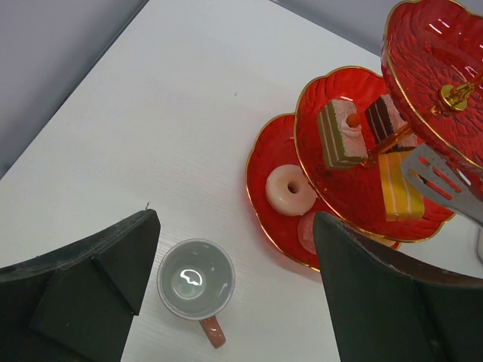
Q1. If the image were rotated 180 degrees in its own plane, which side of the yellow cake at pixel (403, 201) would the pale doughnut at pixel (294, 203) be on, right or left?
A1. right

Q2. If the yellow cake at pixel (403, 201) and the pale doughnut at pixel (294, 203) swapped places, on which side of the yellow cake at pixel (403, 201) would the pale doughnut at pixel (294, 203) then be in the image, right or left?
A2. right

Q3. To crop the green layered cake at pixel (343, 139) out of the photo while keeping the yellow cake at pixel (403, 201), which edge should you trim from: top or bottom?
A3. top

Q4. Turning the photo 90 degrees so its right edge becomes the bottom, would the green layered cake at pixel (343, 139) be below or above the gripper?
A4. below

